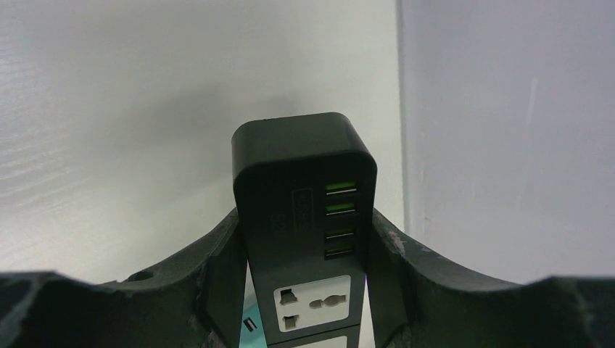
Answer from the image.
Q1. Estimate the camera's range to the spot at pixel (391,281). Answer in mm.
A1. 95 mm.

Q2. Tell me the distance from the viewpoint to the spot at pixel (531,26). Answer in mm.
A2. 169 mm.

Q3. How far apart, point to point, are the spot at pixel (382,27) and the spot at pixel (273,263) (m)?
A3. 0.176 m.

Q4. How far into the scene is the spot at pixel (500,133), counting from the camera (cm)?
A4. 20.6 cm.

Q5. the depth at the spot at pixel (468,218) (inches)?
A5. 10.1 in.

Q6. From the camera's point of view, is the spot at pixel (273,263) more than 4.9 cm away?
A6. Yes.

